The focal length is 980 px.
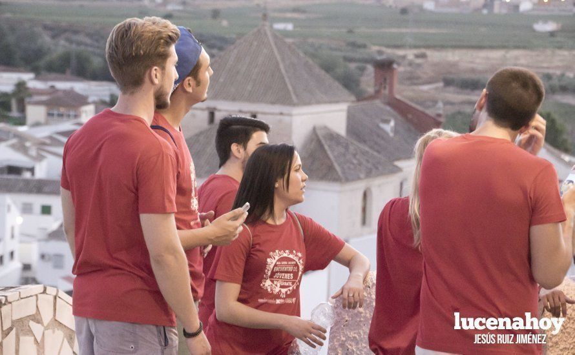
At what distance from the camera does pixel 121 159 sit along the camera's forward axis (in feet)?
8.36

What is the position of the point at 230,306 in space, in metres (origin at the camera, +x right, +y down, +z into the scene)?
(-0.18, 0.40, 3.05)

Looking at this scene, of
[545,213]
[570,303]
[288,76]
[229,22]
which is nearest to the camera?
[545,213]

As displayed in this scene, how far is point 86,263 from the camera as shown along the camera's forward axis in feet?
8.59

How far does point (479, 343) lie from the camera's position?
250 centimetres

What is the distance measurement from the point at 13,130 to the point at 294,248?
57.0m

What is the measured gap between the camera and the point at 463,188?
253 centimetres

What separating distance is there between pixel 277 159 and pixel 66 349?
149 cm

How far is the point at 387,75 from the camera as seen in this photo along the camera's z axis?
53688 mm

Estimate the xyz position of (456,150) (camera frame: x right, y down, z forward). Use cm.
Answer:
(44, -7, 256)

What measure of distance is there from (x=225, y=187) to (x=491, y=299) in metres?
1.47

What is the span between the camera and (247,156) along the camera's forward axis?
3957 mm

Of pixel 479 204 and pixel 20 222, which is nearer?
pixel 479 204

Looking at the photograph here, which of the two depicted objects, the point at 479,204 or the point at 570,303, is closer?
the point at 479,204

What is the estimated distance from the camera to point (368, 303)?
3410 mm

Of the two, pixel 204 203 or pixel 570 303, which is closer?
pixel 570 303

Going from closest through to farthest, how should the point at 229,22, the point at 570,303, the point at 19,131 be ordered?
the point at 570,303 < the point at 19,131 < the point at 229,22

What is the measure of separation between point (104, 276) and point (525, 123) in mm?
1186

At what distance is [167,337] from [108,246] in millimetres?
300

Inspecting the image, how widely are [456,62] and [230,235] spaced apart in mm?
62652

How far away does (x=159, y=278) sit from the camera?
2.55 m

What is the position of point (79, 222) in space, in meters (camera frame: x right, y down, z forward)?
(-0.57, 0.12, 2.68)

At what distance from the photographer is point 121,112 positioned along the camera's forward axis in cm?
265
